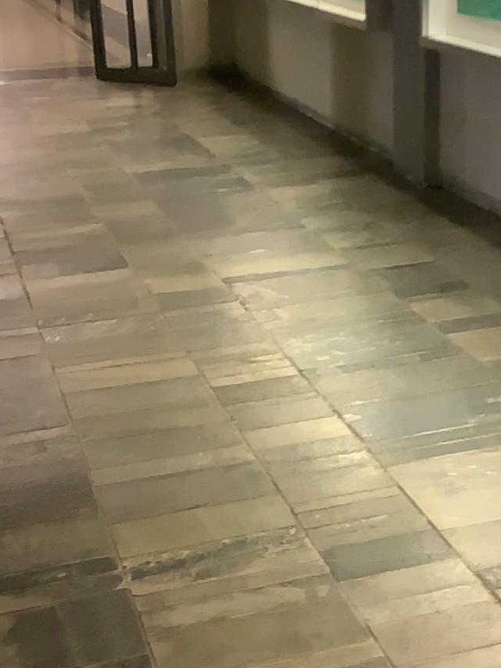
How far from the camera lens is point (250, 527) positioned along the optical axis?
10.1 ft

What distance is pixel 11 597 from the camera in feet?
9.30

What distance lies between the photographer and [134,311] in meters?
4.68

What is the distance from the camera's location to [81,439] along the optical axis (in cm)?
364

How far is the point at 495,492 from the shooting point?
3.18 m

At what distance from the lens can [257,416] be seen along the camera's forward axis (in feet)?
12.2
